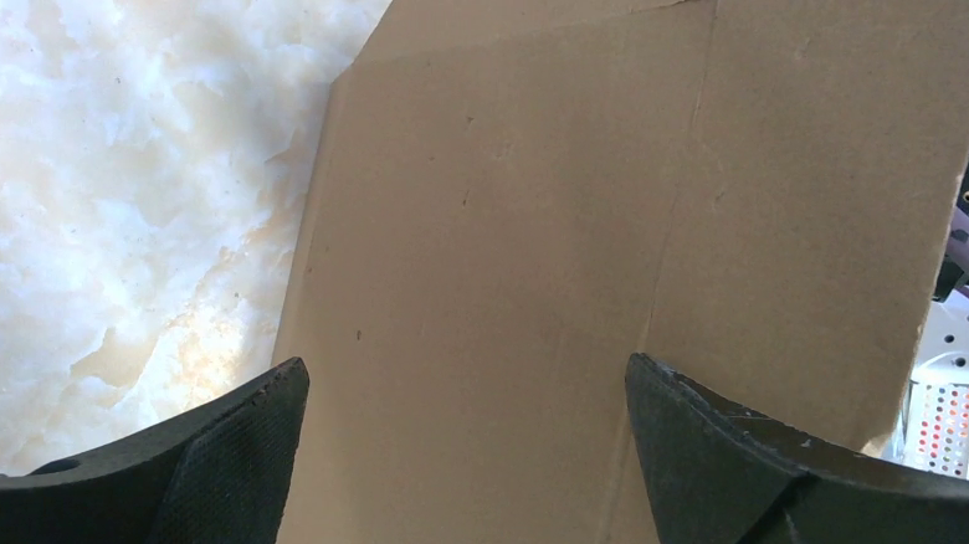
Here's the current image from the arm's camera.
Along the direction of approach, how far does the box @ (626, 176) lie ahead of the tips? 4.6 cm
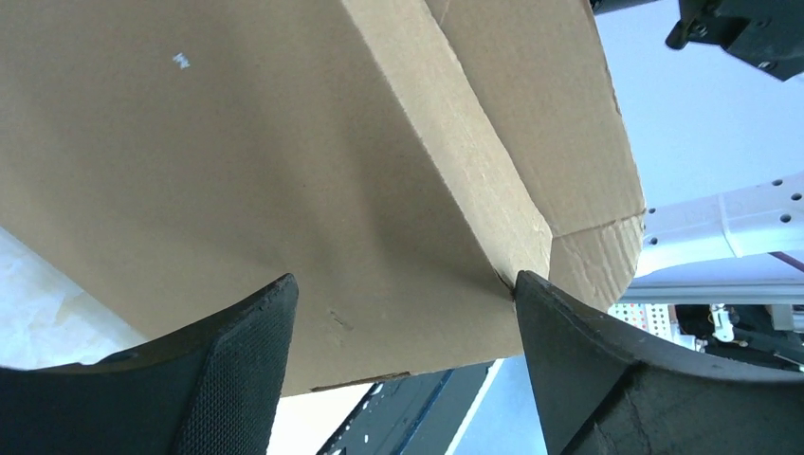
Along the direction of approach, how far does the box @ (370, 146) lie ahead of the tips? 1.5 cm
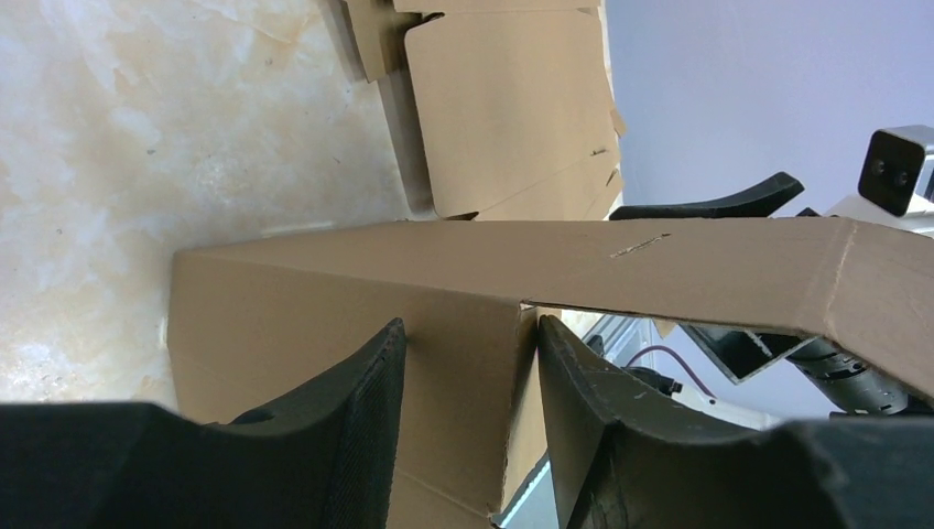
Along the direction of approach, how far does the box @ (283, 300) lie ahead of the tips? 3.9 cm
